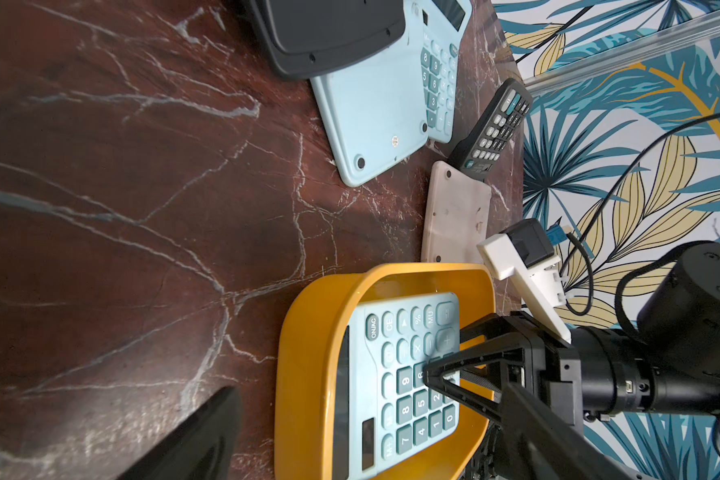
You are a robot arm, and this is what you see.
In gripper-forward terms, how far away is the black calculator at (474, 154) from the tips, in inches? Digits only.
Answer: 11.7
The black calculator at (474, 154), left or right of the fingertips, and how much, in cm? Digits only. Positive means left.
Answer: -13.4
